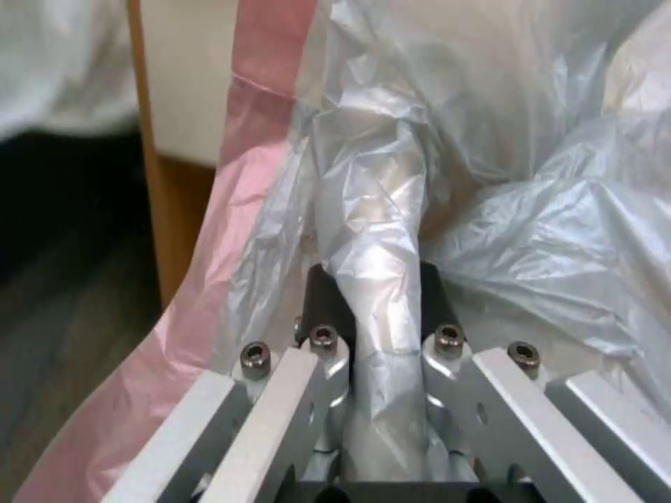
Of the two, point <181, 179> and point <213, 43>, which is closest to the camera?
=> point <213, 43>
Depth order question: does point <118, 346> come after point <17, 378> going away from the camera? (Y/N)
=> Y
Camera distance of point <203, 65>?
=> about 321mm
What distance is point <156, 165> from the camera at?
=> about 378mm
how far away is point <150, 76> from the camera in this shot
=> about 334mm
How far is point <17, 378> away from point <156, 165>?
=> about 275mm
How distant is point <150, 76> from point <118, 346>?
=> about 363mm
